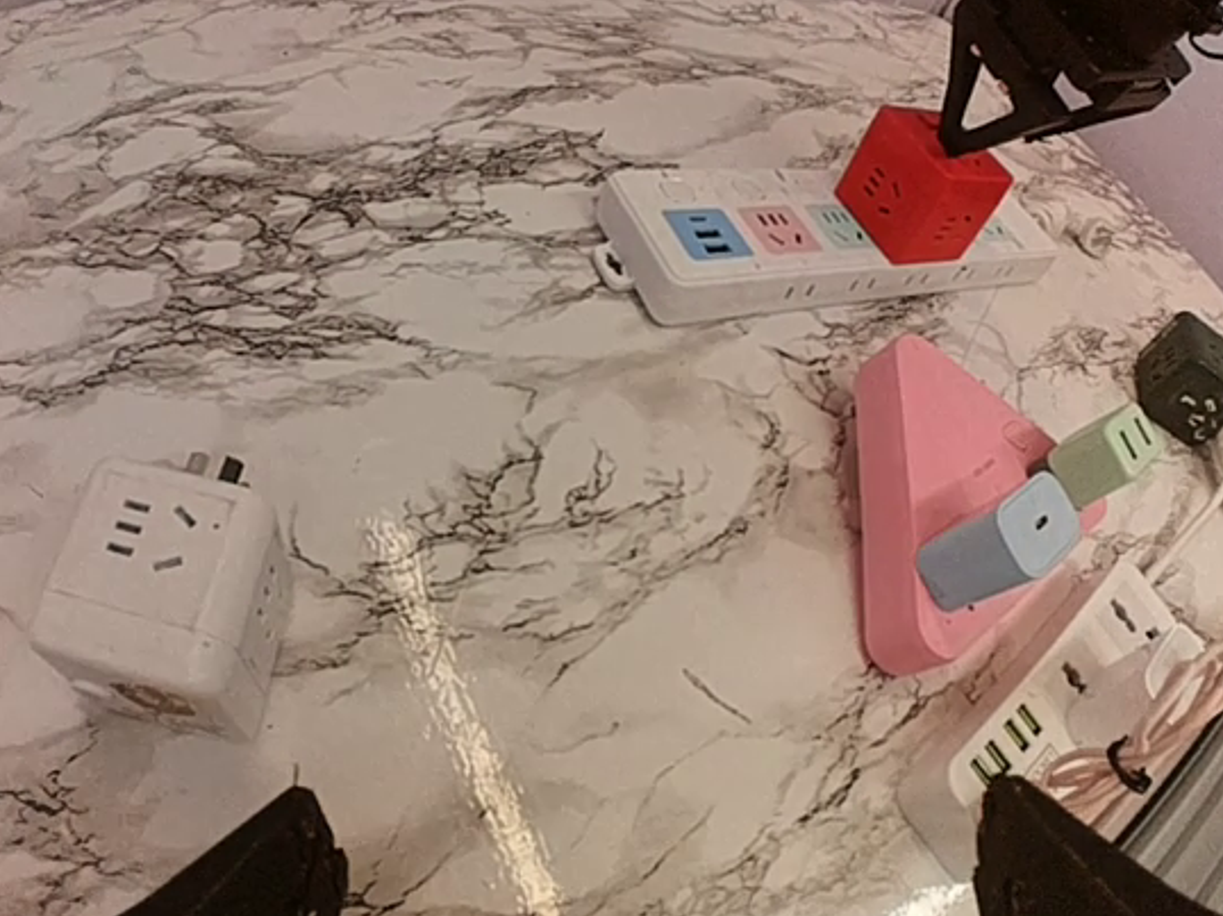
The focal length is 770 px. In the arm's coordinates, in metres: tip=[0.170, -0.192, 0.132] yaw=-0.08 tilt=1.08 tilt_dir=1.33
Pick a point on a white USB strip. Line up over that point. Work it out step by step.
White USB strip: pixel (1044, 696)
Spot straight below the gripper: (528, 881)
Error right in the image ~ 0.176 m
Error up in the image ~ 0.055 m
Image right, in the arm's axes = (cos(yaw), sin(yaw)) = (cos(-0.08), sin(-0.08)) = (0.997, -0.080)
Image up, in the arm's axes = (-sin(yaw), cos(yaw)) = (0.080, 0.997)
Move = error right * image right + error up * image up = 0.176 * (0.997, -0.080) + 0.055 * (0.080, 0.997) = (0.180, 0.041) m
New position = tip + move = (0.170, -0.192) + (0.180, 0.041) = (0.350, -0.151) m
Distance to move = sqrt(0.180**2 + 0.041**2) = 0.185 m
Lined up before moving (within 0.02 m)? 0.185 >= 0.02, so no
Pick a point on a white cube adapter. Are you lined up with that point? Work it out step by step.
White cube adapter: pixel (157, 594)
Spot straight below the gripper: (528, 881)
Error right in the image ~ -0.102 m
Error up in the image ~ 0.051 m
Image right, in the arm's axes = (cos(yaw), sin(yaw)) = (cos(-0.08), sin(-0.08)) = (0.997, -0.080)
Image up, in the arm's axes = (-sin(yaw), cos(yaw)) = (0.080, 0.997)
Move = error right * image right + error up * image up = -0.102 * (0.997, -0.080) + 0.051 * (0.080, 0.997) = (-0.098, 0.059) m
New position = tip + move = (0.170, -0.192) + (-0.098, 0.059) = (0.072, -0.133) m
Distance to move = sqrt((-0.098)**2 + 0.059**2) = 0.114 m
Lined up (within 0.02 m)? 0.114 >= 0.02, so no
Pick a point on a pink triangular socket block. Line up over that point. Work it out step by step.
Pink triangular socket block: pixel (930, 469)
Spot straight below the gripper: (528, 881)
Error right in the image ~ 0.135 m
Error up in the image ~ 0.141 m
Image right, in the arm's axes = (cos(yaw), sin(yaw)) = (cos(-0.08), sin(-0.08)) = (0.997, -0.080)
Image up, in the arm's axes = (-sin(yaw), cos(yaw)) = (0.080, 0.997)
Move = error right * image right + error up * image up = 0.135 * (0.997, -0.080) + 0.141 * (0.080, 0.997) = (0.146, 0.130) m
New position = tip + move = (0.170, -0.192) + (0.146, 0.130) = (0.316, -0.062) m
Distance to move = sqrt(0.146**2 + 0.130**2) = 0.195 m
Lined up before moving (within 0.02 m)? 0.195 >= 0.02, so no
